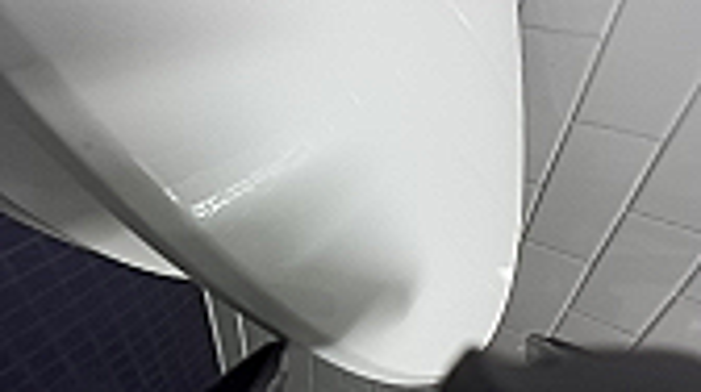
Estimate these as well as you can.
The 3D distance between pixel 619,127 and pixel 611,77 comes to 47mm.
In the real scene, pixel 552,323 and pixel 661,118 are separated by 275mm, point to point.
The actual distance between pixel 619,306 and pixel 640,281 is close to 43mm.
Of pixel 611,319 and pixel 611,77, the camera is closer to pixel 611,77.
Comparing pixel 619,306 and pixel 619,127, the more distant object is pixel 619,306.
